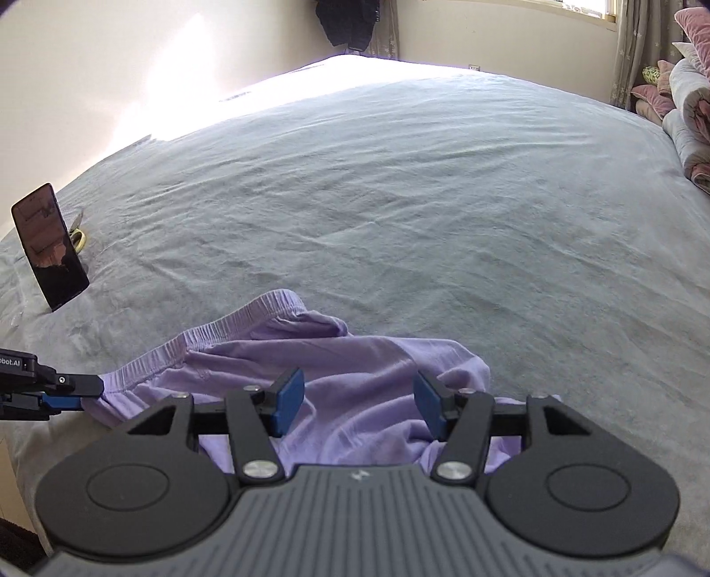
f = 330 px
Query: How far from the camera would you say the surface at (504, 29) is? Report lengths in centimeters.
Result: Close to 153.7 centimeters.
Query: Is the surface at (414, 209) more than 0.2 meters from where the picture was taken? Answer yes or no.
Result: yes
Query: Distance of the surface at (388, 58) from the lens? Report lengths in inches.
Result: That's 80.9 inches.
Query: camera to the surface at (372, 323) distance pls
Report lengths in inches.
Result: About 10.3 inches.
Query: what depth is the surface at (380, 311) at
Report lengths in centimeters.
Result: Close to 27.1 centimeters.
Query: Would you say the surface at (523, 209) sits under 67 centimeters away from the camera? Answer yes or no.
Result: yes
